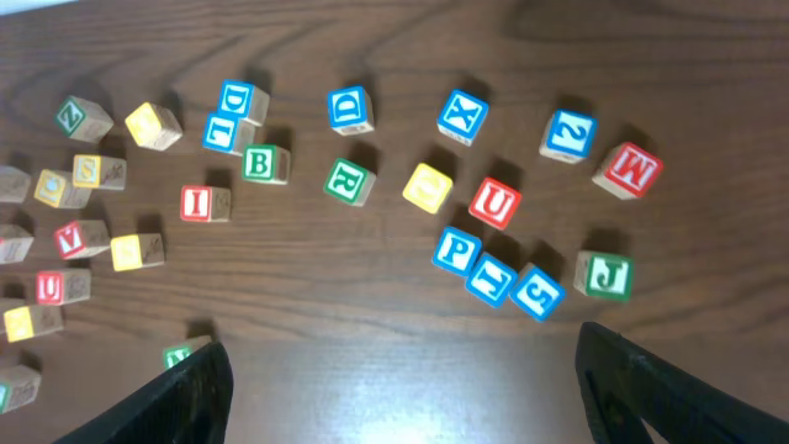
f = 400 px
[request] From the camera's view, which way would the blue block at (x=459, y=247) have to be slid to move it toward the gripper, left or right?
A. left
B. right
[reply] A. left
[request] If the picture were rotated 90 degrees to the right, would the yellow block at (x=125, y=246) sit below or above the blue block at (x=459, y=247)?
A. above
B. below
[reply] A. above
